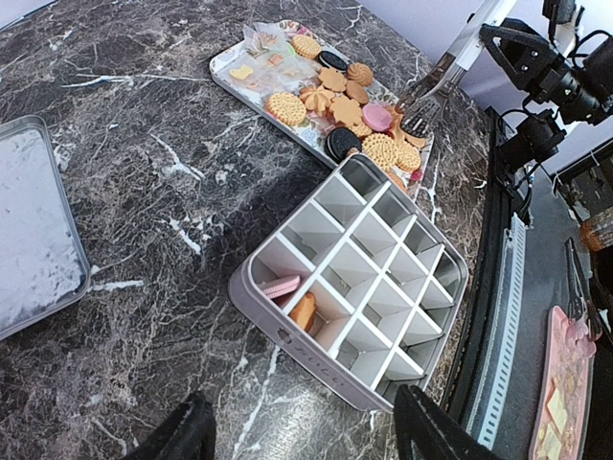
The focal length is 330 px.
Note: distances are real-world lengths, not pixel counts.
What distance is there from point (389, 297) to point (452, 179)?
287 mm

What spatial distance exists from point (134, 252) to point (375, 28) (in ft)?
2.115

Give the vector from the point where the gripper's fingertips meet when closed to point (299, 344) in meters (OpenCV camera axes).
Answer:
(-0.002, 0.028, 0.138)

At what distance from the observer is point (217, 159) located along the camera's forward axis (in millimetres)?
309

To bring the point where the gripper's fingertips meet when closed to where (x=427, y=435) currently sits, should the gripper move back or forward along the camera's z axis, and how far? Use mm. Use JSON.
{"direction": "back", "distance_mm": 28}

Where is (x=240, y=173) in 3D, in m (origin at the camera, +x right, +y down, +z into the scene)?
(-0.056, -0.056, 0.313)

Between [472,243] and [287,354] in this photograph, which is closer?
[287,354]

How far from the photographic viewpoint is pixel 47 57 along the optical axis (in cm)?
26.2

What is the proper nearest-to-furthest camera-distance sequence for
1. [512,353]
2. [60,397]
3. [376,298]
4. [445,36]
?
[60,397] < [376,298] < [512,353] < [445,36]

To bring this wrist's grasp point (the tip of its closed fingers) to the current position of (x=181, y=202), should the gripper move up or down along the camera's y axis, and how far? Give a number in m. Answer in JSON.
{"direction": "up", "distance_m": 0.079}

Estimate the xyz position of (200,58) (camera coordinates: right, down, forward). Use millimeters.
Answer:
(-119, -210, 352)

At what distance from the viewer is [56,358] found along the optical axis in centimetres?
18.4

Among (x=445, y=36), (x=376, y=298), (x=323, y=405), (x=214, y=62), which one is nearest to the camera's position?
(x=323, y=405)

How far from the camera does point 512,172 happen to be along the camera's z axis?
57.8cm

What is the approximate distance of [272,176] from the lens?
0.328m

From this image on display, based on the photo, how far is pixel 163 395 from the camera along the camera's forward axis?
0.210 m

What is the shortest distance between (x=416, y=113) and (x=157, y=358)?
0.377m

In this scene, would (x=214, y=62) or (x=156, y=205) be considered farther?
(x=214, y=62)

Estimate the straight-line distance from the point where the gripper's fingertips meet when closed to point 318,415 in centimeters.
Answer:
19.1

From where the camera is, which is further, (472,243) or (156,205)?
(472,243)

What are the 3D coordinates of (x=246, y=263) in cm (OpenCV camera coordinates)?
(-3.6, 2.2, 22.5)

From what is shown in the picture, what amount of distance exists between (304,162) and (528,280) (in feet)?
1.452

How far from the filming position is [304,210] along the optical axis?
10.99 inches

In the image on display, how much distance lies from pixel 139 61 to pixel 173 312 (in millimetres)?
281

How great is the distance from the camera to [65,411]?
6.76 inches

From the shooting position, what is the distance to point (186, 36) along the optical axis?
14.03 inches

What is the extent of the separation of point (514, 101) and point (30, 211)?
3.099 ft
